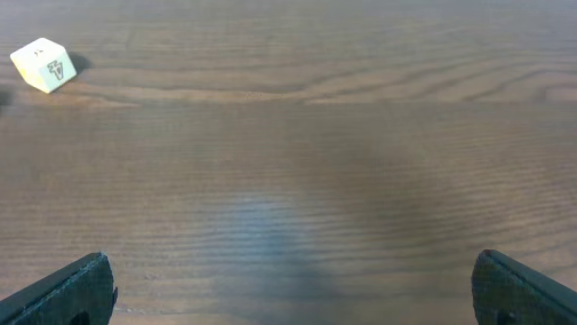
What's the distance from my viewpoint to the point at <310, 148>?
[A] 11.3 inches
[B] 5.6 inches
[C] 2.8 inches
[A]
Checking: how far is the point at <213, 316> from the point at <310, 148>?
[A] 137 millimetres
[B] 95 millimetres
[A]
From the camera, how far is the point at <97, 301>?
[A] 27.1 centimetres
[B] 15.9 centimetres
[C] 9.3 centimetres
[C]
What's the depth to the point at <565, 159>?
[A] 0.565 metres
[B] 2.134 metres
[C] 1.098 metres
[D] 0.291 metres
[D]
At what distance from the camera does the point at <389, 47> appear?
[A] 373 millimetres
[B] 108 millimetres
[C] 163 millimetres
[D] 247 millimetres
[A]
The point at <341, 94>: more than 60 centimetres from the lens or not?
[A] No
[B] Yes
[A]
